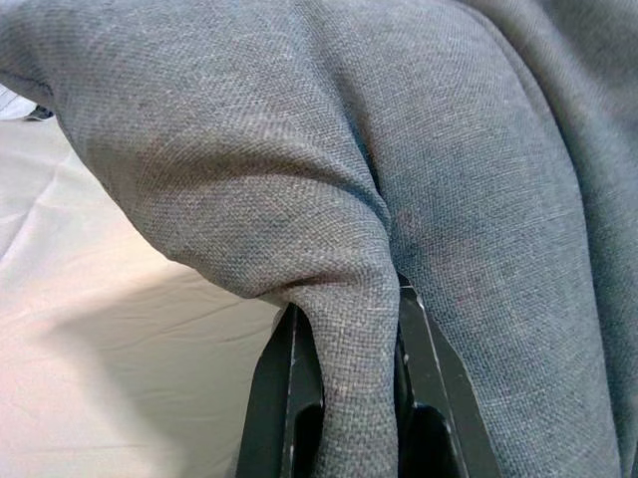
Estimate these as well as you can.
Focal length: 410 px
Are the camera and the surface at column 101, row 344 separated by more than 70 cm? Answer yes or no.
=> no
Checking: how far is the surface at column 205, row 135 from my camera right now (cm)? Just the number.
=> 7.6
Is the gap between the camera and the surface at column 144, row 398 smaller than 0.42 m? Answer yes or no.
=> yes
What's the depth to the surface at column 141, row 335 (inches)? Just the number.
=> 11.5
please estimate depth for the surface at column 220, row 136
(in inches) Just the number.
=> 3.0
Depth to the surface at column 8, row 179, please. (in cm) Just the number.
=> 45.2
